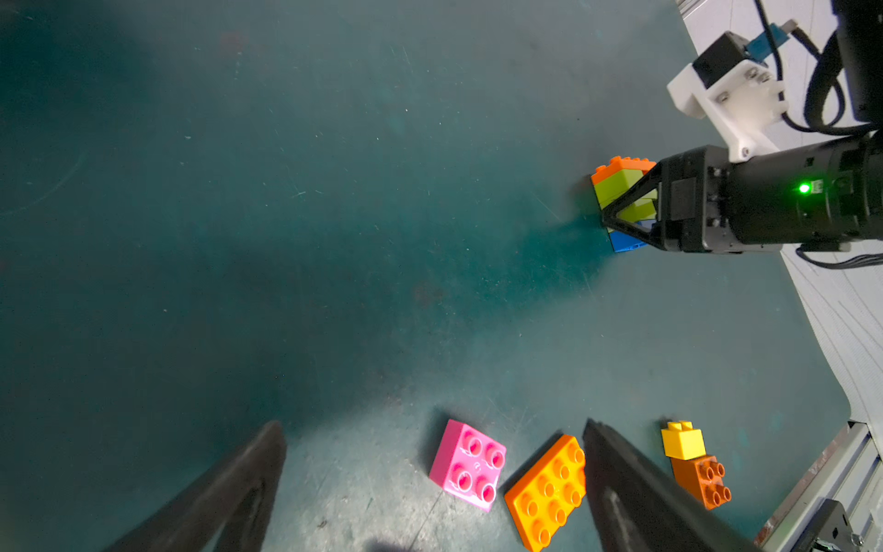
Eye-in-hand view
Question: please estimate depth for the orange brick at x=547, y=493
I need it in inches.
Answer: 7.5 in

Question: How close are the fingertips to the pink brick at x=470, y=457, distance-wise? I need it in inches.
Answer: 3.4 in

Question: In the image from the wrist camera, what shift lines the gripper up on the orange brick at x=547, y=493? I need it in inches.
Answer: right: 2.7 in and down: 4.5 in

